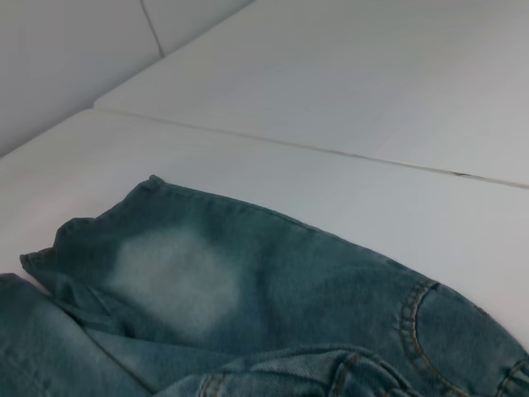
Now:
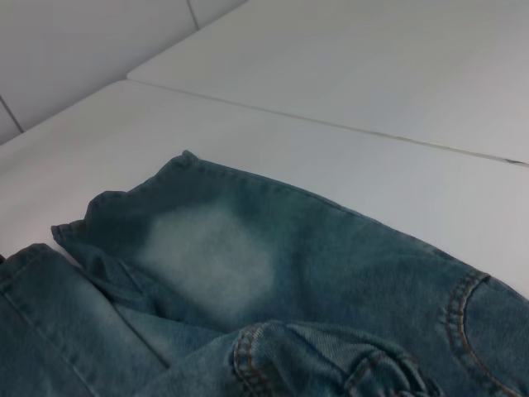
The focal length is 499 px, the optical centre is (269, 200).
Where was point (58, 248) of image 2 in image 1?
[27, 276]
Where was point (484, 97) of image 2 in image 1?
[434, 115]
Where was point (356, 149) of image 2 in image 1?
[316, 168]
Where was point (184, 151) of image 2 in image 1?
[151, 176]
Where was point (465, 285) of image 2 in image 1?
[416, 293]
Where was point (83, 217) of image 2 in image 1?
[51, 245]
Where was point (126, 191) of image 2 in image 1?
[94, 217]
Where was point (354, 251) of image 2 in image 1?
[314, 265]
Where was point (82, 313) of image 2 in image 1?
[52, 340]
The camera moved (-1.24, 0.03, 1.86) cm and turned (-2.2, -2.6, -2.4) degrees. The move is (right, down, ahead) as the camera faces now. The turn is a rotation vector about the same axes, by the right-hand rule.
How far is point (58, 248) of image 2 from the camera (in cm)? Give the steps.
Same point in image 1: (27, 276)
Lens distortion: small
Corrected for the turn = (27, 276) rotated by (2.2, 2.6, 2.4) degrees = (53, 246)
Parallax in x = 53 − 58 = -5 px, too small to triangulate
Estimated depth ≈ 52.8 cm
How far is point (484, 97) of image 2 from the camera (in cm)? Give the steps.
Same point in image 1: (434, 115)
Lens distortion: small
Corrected for the turn = (434, 115) rotated by (2.2, 2.6, 2.4) degrees = (465, 101)
Parallax in x = 465 − 484 = -19 px
Pixels from centre = 465 − 269 = 196 px
Depth = (focal length × move right − pixels from centre × move ahead) / parallax = (499 × (-1.24) − 196 × 1.86) / (-19) = (-618.76 − 364.56) / (-19) = -983.32 / (-19) = 51.8 cm
